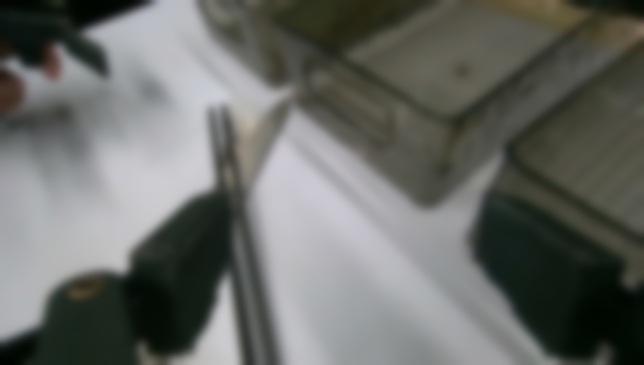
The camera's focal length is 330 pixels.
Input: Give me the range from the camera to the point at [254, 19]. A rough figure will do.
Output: 25 cm
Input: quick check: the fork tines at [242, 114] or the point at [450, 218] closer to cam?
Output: the point at [450, 218]
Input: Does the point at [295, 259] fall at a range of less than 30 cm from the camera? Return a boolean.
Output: true
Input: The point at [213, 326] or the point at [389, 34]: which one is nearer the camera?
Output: the point at [213, 326]
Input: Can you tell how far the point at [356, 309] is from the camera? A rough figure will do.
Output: 18 cm
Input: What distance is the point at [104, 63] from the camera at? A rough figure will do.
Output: 26 cm
